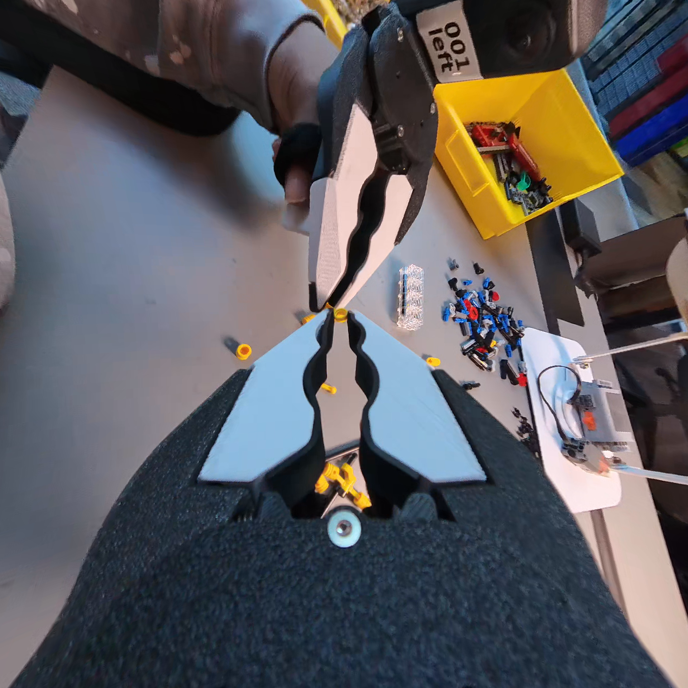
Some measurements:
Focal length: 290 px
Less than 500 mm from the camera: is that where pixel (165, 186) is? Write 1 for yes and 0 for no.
1

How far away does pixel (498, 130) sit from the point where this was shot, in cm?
About 48.8 cm

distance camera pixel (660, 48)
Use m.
About 3.386 m

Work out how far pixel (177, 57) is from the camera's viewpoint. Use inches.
About 7.9 in

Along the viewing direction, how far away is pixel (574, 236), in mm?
About 529 mm

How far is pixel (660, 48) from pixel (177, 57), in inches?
About 234.7 in

